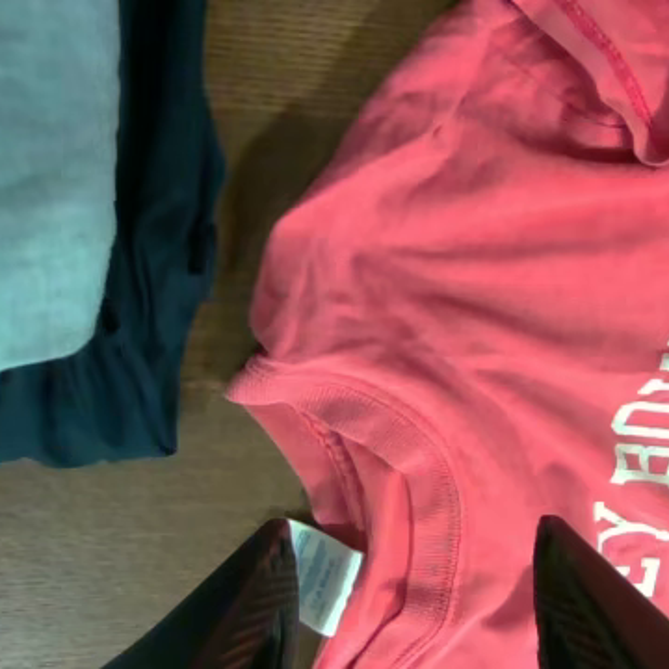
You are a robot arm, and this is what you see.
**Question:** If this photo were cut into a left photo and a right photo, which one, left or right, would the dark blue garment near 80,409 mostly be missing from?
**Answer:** Right

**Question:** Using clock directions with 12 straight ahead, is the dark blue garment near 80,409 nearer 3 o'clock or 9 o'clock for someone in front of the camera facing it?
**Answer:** 3 o'clock

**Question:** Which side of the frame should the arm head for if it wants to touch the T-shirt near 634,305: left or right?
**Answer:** Right

